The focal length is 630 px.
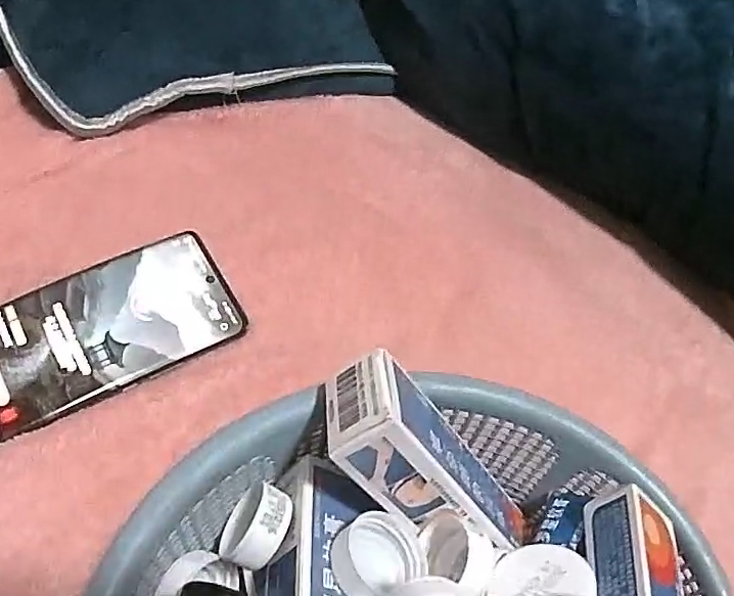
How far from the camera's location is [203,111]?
0.42 meters

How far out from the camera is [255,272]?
0.34m

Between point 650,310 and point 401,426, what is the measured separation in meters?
0.34

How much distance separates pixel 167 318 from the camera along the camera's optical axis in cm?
30.5

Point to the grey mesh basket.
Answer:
(125, 584)

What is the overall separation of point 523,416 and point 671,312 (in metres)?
0.29

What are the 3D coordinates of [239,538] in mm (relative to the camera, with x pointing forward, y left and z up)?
(191, 42, -77)

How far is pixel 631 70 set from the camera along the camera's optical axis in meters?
0.44

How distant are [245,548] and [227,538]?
0.044 feet

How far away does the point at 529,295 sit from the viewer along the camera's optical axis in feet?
1.34

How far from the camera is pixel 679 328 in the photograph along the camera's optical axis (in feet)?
1.48

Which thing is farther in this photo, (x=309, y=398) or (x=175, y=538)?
(x=309, y=398)

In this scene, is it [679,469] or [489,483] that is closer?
[489,483]

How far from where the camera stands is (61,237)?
31.5 cm

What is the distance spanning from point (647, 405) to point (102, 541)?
12.92 inches

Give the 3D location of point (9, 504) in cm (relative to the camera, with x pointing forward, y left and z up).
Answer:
(23.0, 15.6, -8.0)

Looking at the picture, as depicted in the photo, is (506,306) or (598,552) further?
(506,306)

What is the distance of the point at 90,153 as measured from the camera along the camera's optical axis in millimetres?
356
